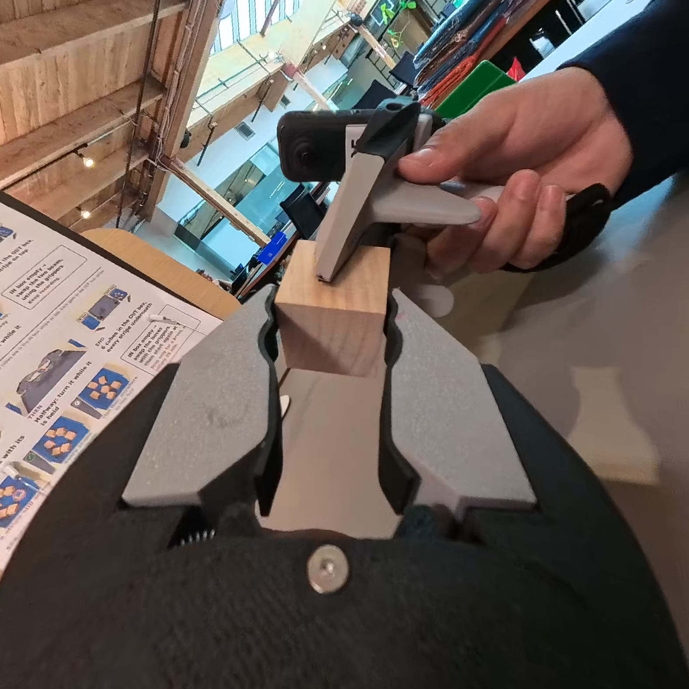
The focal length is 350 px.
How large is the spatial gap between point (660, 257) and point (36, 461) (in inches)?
19.62

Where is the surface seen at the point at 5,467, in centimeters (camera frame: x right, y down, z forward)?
(-30.1, 10.8, 30.9)

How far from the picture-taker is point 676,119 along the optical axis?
17.4cm

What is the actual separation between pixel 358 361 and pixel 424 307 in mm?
63

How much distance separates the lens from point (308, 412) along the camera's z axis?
16.40 inches

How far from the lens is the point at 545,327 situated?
0.735ft

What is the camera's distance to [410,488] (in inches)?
2.88

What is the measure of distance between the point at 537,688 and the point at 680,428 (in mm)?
146

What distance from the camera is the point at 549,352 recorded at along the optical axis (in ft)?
0.691

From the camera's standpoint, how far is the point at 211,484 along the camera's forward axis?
65 millimetres

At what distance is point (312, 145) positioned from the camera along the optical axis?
23.4 centimetres

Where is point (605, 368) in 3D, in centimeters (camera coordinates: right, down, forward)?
(12.7, 1.1, 18.0)

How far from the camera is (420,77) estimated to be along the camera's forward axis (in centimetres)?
156.4

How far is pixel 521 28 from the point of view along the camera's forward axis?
131.3 cm

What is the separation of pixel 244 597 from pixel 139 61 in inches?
237.26

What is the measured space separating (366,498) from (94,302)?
36.5 cm

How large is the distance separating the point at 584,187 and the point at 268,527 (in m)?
0.346

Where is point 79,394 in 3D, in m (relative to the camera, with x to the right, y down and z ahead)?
(-0.273, 0.050, 0.354)
